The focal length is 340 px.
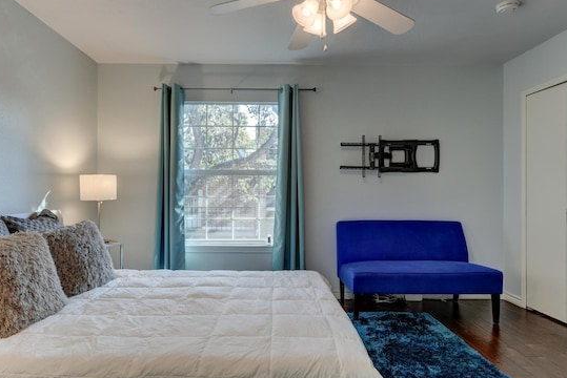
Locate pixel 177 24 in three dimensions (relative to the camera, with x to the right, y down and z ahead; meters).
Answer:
(-0.86, -1.33, 2.71)

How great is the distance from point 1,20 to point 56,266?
1750 mm

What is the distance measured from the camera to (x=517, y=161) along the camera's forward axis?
355 centimetres

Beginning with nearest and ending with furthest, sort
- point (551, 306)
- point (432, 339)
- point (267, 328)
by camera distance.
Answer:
point (267, 328)
point (432, 339)
point (551, 306)

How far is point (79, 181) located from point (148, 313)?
2.15 metres

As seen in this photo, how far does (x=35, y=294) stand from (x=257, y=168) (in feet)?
7.98

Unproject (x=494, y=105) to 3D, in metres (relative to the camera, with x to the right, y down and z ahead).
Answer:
(2.27, -0.90, 3.72)

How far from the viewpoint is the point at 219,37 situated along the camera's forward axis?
2.96 metres

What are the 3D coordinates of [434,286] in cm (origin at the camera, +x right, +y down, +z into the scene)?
(128, 83, 291)

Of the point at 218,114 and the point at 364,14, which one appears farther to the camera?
the point at 218,114

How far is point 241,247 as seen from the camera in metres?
3.60

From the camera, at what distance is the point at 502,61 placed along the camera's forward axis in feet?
11.9

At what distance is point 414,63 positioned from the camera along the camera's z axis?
144 inches

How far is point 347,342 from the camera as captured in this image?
1.39 m

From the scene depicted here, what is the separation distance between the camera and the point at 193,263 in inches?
141

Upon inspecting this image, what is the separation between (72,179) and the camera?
3.14m

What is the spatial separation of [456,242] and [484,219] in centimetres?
48

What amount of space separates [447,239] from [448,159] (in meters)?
0.87

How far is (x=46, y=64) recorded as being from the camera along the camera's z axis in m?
2.75

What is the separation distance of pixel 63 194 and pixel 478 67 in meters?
4.37

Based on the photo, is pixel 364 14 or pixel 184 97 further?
pixel 184 97

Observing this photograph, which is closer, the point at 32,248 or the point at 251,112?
the point at 32,248

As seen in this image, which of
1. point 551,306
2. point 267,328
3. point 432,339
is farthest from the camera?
point 551,306
